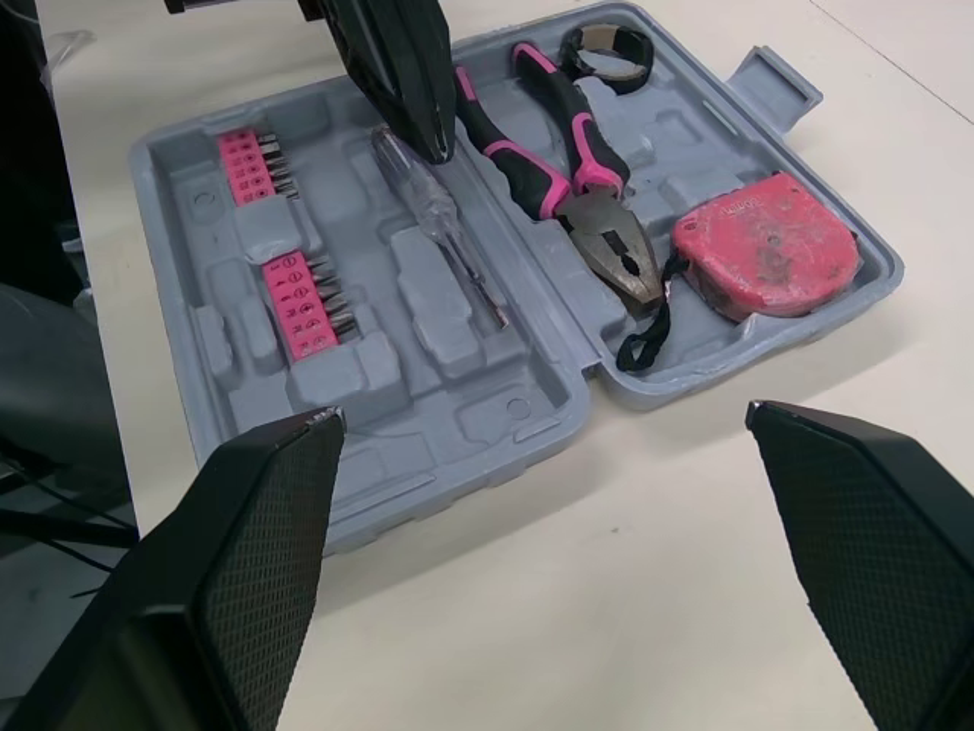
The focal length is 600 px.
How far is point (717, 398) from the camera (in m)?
0.211
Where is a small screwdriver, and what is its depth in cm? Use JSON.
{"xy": [431, 204], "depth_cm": 23.8}
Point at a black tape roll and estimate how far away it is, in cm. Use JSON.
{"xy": [606, 38], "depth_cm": 29.5}
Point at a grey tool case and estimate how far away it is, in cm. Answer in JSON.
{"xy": [458, 402], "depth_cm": 20.5}
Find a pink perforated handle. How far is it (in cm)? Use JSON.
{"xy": [309, 334], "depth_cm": 20.6}
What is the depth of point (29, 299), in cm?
35.1
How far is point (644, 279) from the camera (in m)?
0.216
